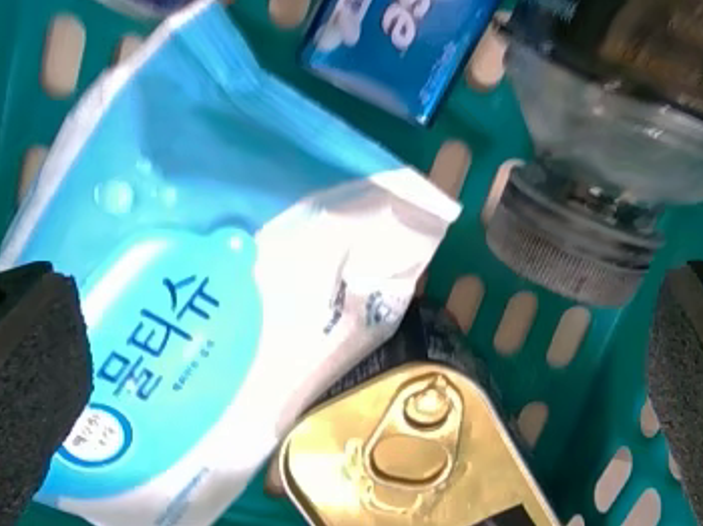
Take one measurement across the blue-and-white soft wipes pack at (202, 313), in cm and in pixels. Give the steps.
Actual size ≈ 8.3 cm
Endpoints: (38, 176), (309, 403)
Size in the image = √((309 - 38)² + (403 - 176)²) = 354 px
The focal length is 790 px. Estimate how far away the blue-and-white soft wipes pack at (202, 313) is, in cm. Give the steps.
Depth = focal length × actual size / size in the image = 790 × 8.3 / 354 = 18.5 cm
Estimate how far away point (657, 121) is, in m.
0.157
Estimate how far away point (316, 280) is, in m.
0.186
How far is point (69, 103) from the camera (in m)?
0.215
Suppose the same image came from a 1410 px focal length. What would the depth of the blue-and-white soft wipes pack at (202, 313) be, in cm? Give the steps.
Depth = focal length × actual size / size in the image = 1410 × 8.3 / 354 = 33.1 cm
